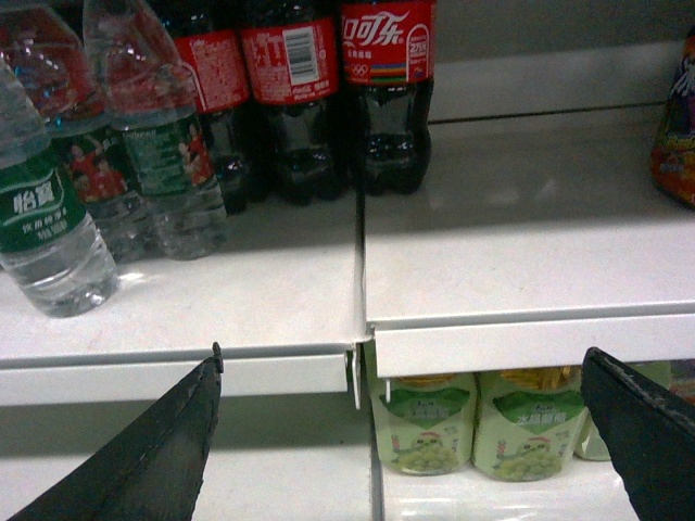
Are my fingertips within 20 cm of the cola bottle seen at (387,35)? No
